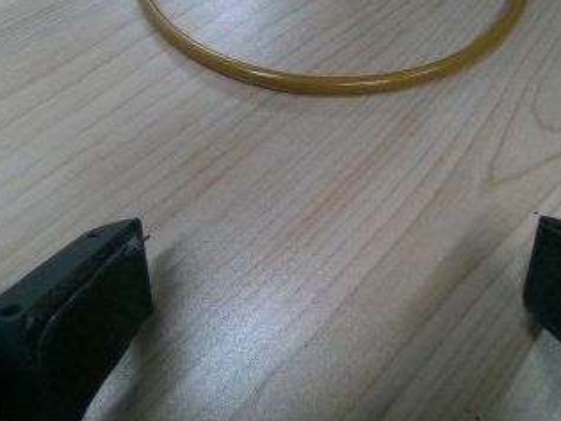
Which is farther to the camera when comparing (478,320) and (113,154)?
(113,154)

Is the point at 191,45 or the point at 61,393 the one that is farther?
the point at 191,45

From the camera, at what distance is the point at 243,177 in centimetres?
11.4

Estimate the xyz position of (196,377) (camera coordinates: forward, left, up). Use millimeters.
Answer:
(91, 20, -39)

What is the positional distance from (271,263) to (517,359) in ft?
0.208

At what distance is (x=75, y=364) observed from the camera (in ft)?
0.213

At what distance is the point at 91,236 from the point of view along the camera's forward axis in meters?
0.078

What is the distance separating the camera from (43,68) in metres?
0.138

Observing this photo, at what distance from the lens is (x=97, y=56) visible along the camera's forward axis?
0.140 meters

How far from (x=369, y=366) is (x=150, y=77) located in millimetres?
114

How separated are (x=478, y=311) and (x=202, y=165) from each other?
0.085 metres

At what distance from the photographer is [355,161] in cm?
11.5

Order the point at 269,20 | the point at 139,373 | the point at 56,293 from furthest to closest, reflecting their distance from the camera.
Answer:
1. the point at 269,20
2. the point at 139,373
3. the point at 56,293

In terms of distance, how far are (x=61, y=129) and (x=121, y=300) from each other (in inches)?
2.99

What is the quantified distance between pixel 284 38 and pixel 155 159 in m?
0.064

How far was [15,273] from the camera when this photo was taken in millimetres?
105

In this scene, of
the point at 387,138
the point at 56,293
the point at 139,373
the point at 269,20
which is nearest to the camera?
the point at 56,293

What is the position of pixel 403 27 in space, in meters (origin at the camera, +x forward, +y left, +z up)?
(0.139, -0.045, 0.067)

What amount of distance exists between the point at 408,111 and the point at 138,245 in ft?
0.296

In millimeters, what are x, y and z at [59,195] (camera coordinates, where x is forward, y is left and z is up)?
(115, 64, 4)

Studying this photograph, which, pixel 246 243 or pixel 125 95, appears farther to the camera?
pixel 125 95

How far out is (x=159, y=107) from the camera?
0.128m

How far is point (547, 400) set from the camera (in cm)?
8.4
